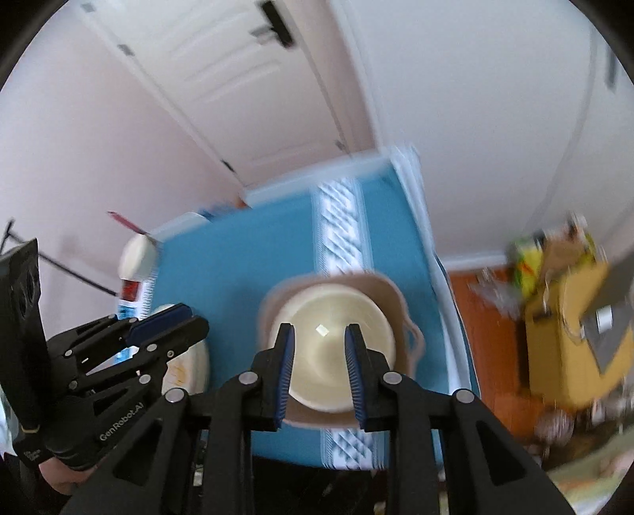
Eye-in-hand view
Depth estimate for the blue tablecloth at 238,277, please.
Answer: 0.379 meters
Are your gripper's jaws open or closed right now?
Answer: The jaws are open, with a clear gap between them.
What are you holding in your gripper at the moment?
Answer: Nothing.
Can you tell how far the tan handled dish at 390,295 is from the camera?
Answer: 0.227 meters
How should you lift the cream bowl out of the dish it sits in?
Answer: Grip its rim gently and keep it level.
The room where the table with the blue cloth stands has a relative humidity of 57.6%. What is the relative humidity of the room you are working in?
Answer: The relative humidity of the room is 57.6%.
